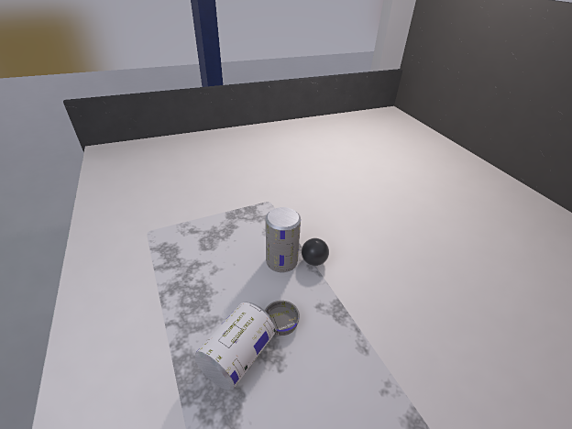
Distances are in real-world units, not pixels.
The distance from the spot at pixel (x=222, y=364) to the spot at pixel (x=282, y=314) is 162mm.
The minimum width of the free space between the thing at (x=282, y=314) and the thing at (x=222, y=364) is 5mm.
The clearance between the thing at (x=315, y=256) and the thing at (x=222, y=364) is 166mm.
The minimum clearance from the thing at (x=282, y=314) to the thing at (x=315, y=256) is 100mm.
